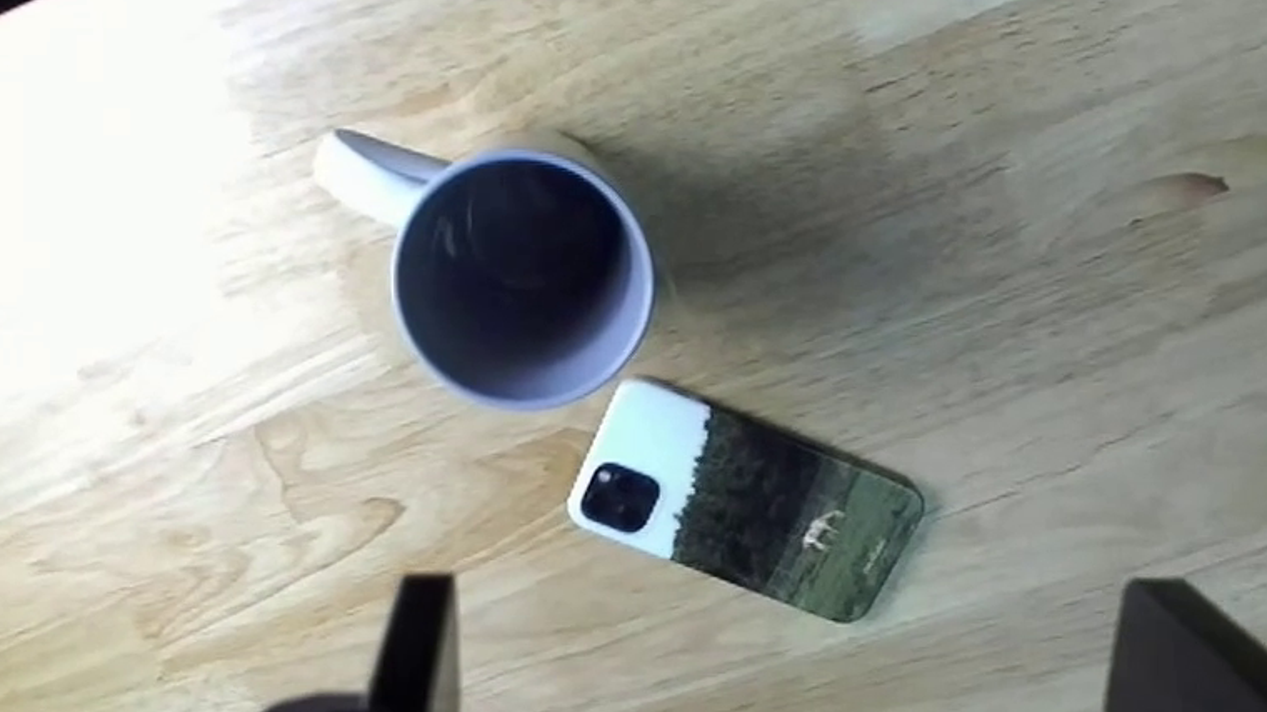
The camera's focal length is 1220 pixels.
Quick one: depth of the mug?
approx. 0.514 m
What's the phone's width?
approx. 0.076 m
Can u tell how long the phone is
approx. 0.151 m
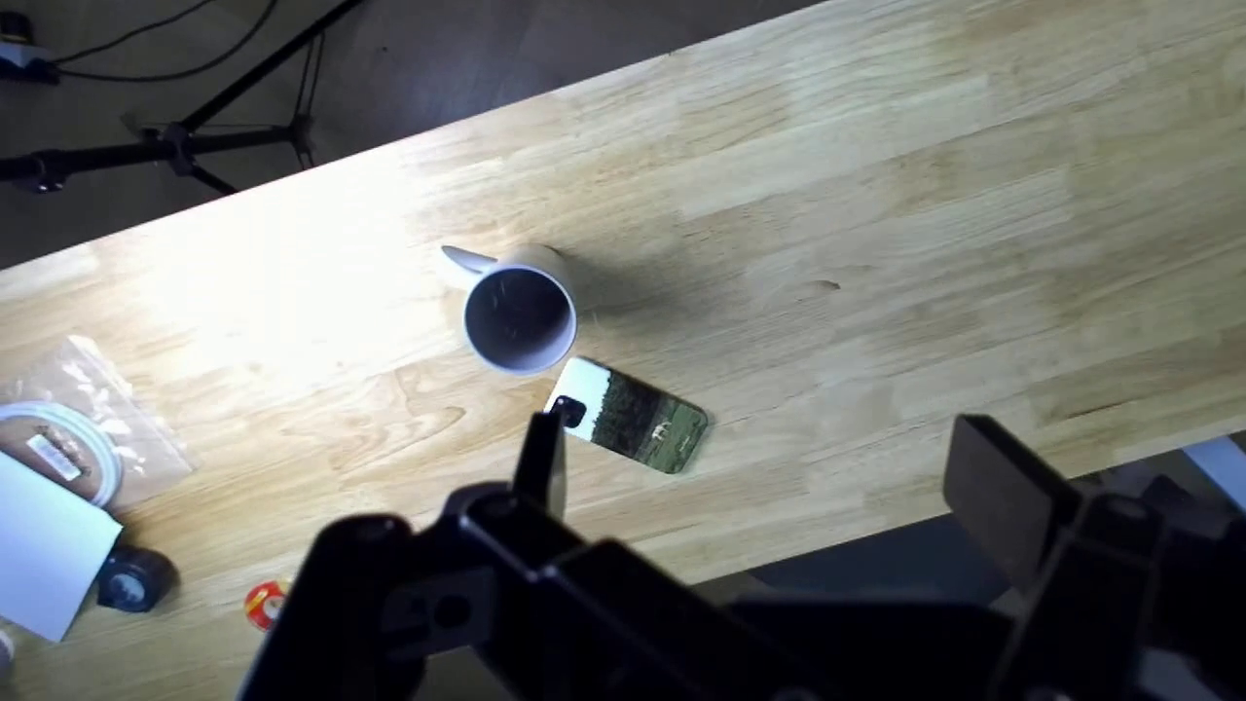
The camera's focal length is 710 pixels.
Quick one: depth of the phone?
approx. 0.686 m
